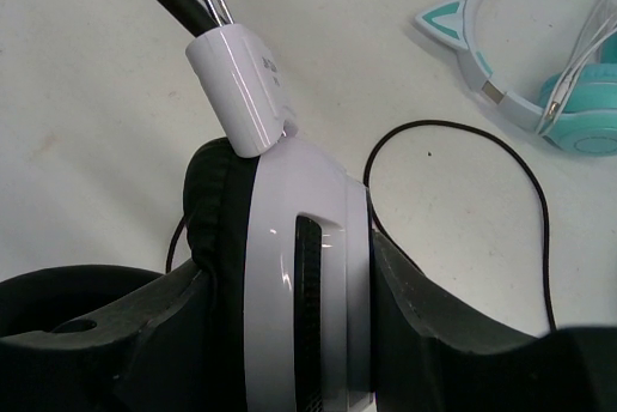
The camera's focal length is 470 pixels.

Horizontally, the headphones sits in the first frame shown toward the right.
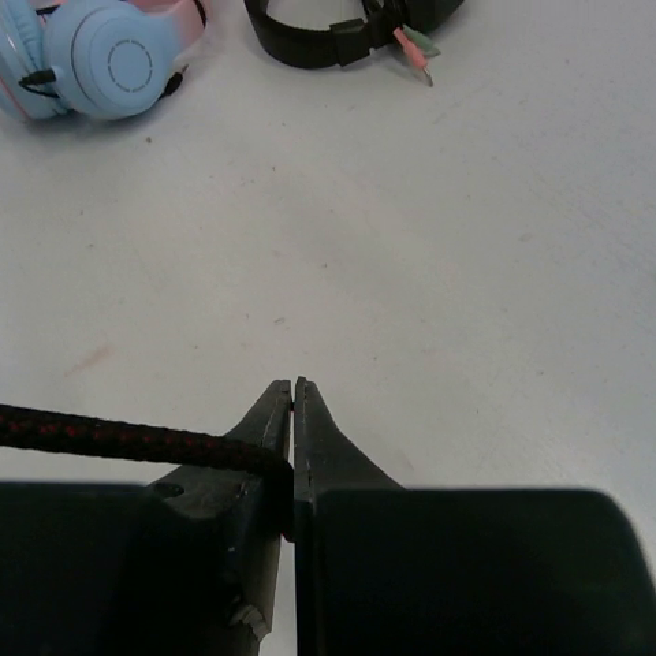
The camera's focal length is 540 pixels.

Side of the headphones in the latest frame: left.
